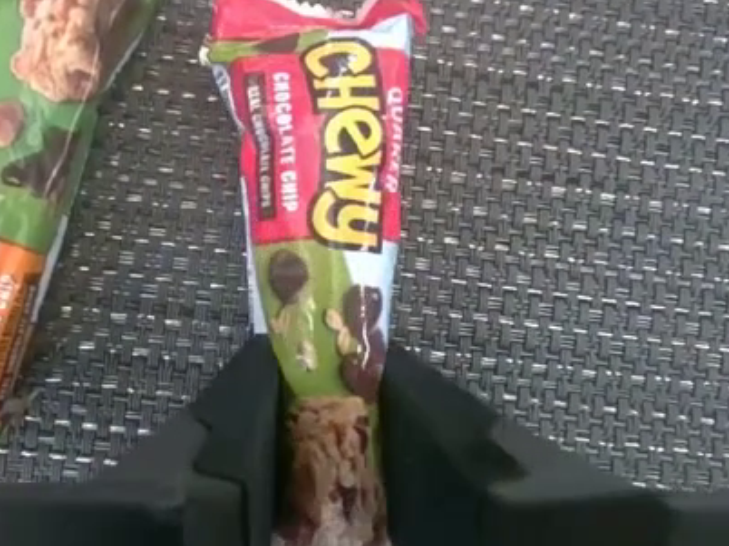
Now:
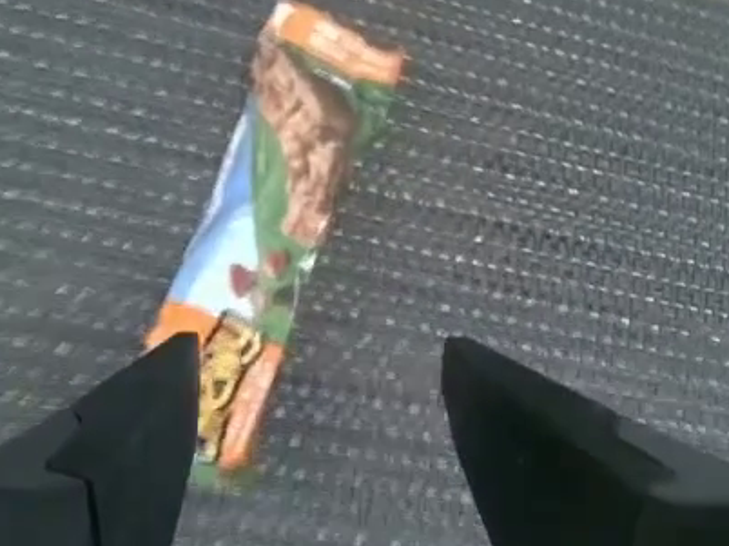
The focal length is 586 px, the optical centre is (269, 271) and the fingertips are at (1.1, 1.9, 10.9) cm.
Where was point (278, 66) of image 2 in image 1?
out of view
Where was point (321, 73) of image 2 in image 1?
out of view
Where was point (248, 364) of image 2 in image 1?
out of view
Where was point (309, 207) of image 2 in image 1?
[58, 38]
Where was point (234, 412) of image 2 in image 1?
out of view
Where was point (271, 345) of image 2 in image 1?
[5, 246]
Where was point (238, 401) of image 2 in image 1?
out of view
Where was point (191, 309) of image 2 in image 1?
out of view
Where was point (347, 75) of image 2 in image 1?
out of view
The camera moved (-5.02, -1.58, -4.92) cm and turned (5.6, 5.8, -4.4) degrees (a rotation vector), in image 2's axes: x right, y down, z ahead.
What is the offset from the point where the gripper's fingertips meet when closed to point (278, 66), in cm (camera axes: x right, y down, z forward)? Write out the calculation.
In image 1: out of view, so can't triangulate
Depth by eye ≈ 15.1 cm
Right of the camera = (x − centre x) × depth ÷ focal length = (278 − 269) × 15.1 ÷ 586 = 0.2 cm
Down from the camera = (y − centre y) × depth ÷ focal length = (66 − 271) × 15.1 ÷ 586 = -5.3 cm
From the fingertips = (right, down, depth) − fingertips = (0.2, -5.3, 15.1) − (1.1, 1.9, 10.9) = (-0.9, -7.2, 4.2) cm
Between the fingers? no
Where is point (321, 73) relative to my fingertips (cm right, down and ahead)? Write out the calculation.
In image 1: out of view, so can't triangulate
Depth by eye ≈ 15.3 cm
Right of the camera = (x − centre x) × depth ÷ focal length = (321 − 269) × 15.3 ÷ 586 = 1.4 cm
Down from the camera = (y − centre y) × depth ÷ focal length = (73 − 271) × 15.3 ÷ 586 = -5.2 cm
From the fingertips = (right, down, depth) − fingertips = (1.4, -5.2, 15.3) − (1.1, 1.9, 10.9) = (0.3, -7.1, 4.4) cm
Between the fingers? no
